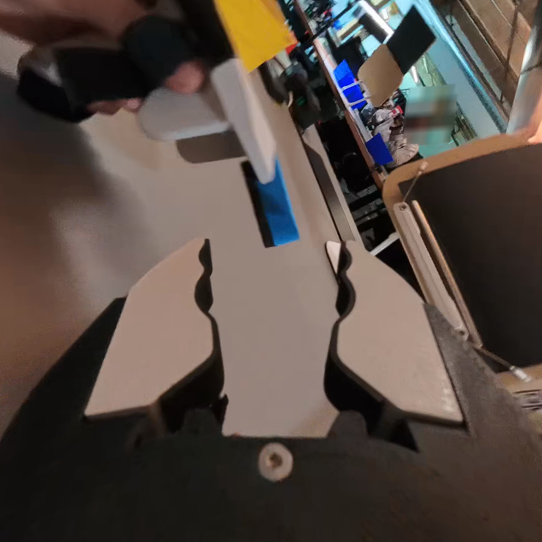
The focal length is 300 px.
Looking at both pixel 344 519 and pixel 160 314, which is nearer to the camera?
pixel 344 519

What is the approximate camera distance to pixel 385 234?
2.217m

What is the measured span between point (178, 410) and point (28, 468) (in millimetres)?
26

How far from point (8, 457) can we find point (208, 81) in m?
0.153

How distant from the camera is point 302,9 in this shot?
6.750ft

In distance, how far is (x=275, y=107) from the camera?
1.972 feet

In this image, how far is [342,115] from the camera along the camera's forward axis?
78.48 inches

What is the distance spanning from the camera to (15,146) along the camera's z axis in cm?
16.9

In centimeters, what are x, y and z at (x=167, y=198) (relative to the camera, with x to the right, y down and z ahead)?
(-8.7, -6.3, 25.0)

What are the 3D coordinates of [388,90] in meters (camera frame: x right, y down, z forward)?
(0.739, -1.143, 1.786)

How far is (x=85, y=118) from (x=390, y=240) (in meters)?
0.448

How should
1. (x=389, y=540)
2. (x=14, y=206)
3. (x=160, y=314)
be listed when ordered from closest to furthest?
(x=389, y=540) → (x=160, y=314) → (x=14, y=206)

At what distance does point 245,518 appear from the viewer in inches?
1.82

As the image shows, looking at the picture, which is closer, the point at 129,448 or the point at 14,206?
the point at 129,448

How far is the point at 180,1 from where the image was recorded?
4.93 inches

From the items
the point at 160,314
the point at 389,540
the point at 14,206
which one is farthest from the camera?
the point at 14,206

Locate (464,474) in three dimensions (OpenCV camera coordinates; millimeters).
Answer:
(35, 36, 54)

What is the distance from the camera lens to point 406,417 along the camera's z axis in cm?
6.3

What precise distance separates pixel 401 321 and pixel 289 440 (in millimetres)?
48

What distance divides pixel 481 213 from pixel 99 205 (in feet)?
1.543

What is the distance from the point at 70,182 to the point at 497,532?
23.4 centimetres

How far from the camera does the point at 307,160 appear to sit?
2.072ft
